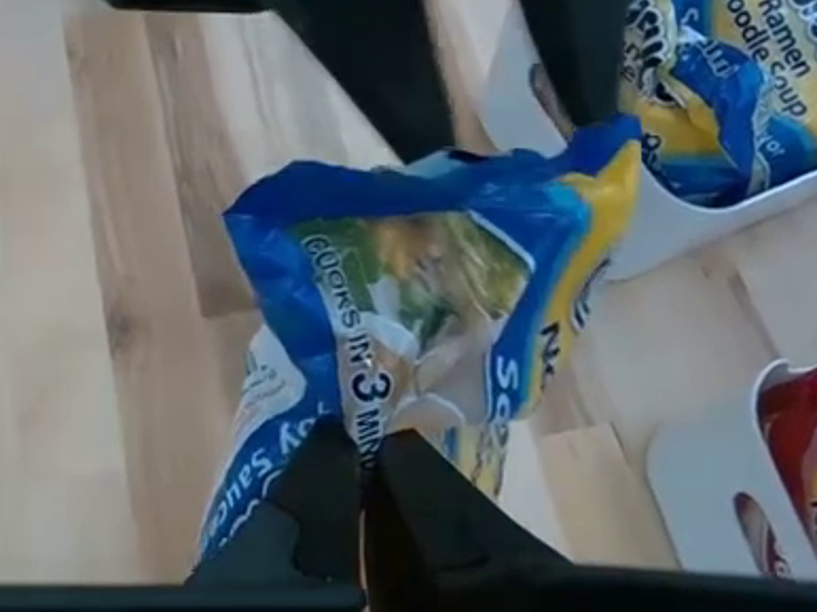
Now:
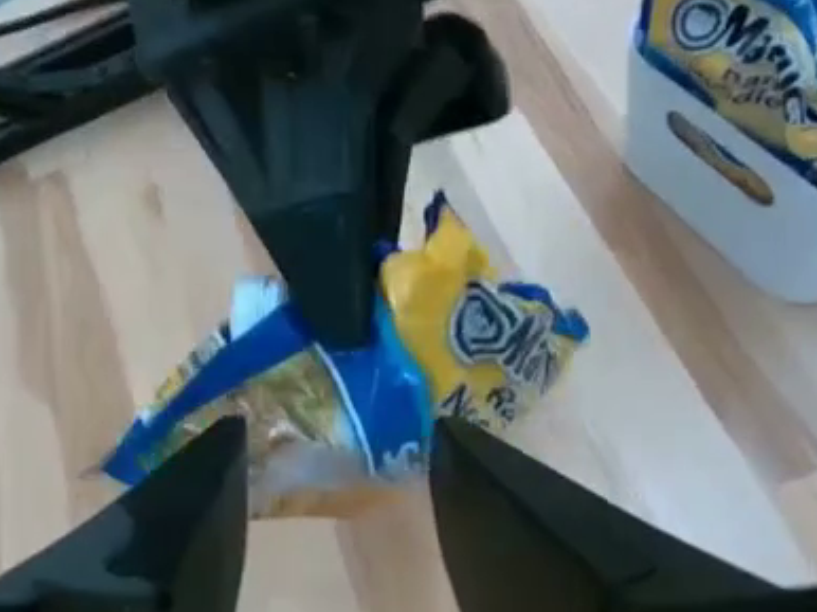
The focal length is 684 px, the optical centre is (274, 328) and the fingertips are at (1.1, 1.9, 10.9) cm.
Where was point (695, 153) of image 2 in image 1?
[544, 110]
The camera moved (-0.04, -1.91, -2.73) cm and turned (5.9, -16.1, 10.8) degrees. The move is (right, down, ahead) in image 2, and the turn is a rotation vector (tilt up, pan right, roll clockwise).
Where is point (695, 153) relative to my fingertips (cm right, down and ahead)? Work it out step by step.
Same point in image 1: (544, 110)
Lens distortion: small
Without the rotation = (544, 110) rotated by (-5.9, 16.1, -10.8) degrees = (737, 86)
Disparity in y = 86 − 153 = -67 px
Pixels from centre = 86 − 328 = -242 px
Depth = (focal length × move down − pixels from centre × move ahead) ÷ disparity = (684 × (-1.91) − (-242) × (-2.73)) ÷ (-67) = (-1306.44 − 660.66) ÷ (-67) = -1967.1 ÷ (-67) = 29.4 cm
Right of the camera ≈ 18.3 cm
Down from the camera ≈ -7.6 cm
Offset = (right, down, depth) − fingertips = (18.3, -7.6, 29.4) − (1.1, 1.9, 10.9) = (17.2, -9.5, 18.5) cm
Between the fingers? no
